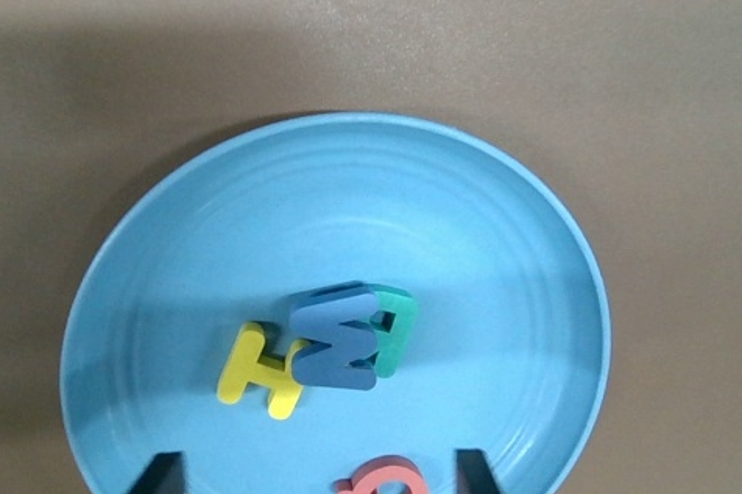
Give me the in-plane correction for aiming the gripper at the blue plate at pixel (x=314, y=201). Left by 0.5 cm, up by 7.1 cm.
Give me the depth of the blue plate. 21.2 cm.
